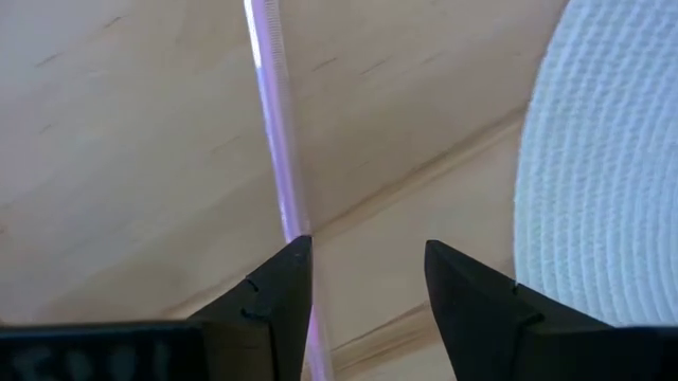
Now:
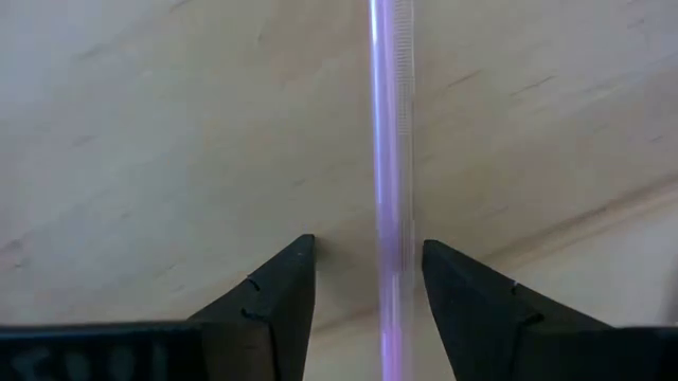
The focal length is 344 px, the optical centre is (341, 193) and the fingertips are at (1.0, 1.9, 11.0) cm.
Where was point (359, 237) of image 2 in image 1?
[263, 192]
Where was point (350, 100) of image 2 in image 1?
[242, 82]
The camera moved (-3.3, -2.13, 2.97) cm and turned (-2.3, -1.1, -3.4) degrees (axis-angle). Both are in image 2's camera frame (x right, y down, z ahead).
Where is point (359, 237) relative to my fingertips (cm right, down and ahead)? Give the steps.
In image 1: (263, 192)
Lens distortion: small
Without the rotation = (263, 192) rotated by (2.3, 1.1, 3.4) degrees = (270, 174)
Disparity in x = 270 - 359 = -89 px
Pixels from centre = 270 - 341 = -71 px
Depth = (focal length * move right - pixels from centre * move ahead) / disparity = (344 * (-3.3) - (-71) * 2.97) / (-89) = (-1135.2 - (-210.87)) / (-89) = -924.33 / (-89) = 10.4 cm
Right of the camera = (x - centre x) * depth / focal length = (359 - 341) * 10.4 / 344 = 0.5 cm
Down from the camera = (y - centre y) * depth / focal length = (237 - 193) * 10.4 / 344 = 1.3 cm
From the fingertips = (right, down, depth) - fingertips = (0.5, 1.3, 10.4) - (1.0, 1.9, 11.0) = (-0.5, -0.6, -0.6) cm
If I closed now, would that point be between the fingertips? yes
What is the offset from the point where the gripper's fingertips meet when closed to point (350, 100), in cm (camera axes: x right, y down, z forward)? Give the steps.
In image 1: (242, 82)
Lens distortion: small
Without the rotation = (242, 82) rotated by (2.3, 1.1, 3.4) degrees = (255, 62)
Disparity in x = 255 - 350 = -95 px
Pixels from centre = 255 - 341 = -86 px
Depth = (focal length * move right - pixels from centre * move ahead) / disparity = (344 * (-3.3) - (-86) * 2.97) / (-95) = (-1135.2 - (-255.42)) / (-95) = -879.78 / (-95) = 9.3 cm
Right of the camera = (x - centre x) * depth / focal length = (350 - 341) * 9.3 / 344 = 0.2 cm
Down from the camera = (y - centre y) * depth / focal length = (100 - 193) * 9.3 / 344 = -2.5 cm
From the fingertips = (right, down, depth) - fingertips = (0.2, -2.5, 9.3) - (1.0, 1.9, 11.0) = (-0.8, -4.4, -1.7) cm
If I closed now, would that point be between the fingertips? no
